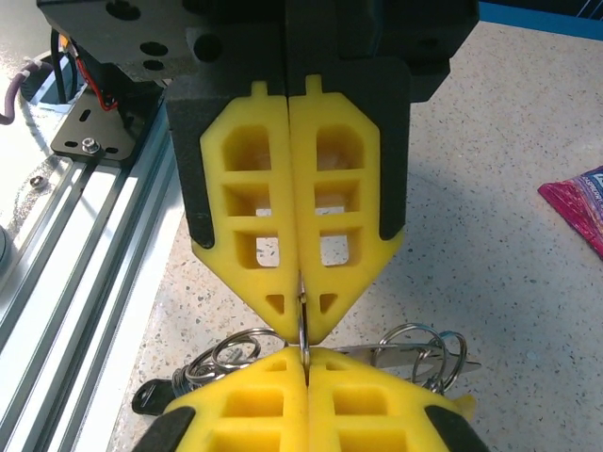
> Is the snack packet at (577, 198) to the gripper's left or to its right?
right
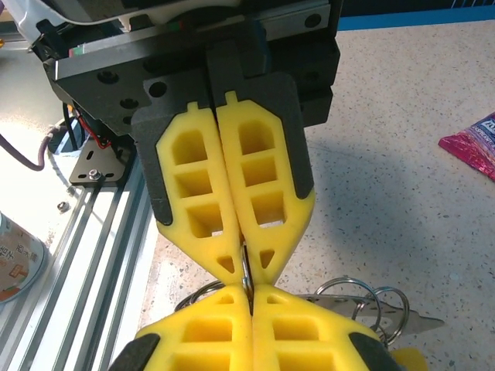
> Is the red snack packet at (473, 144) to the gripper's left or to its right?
right
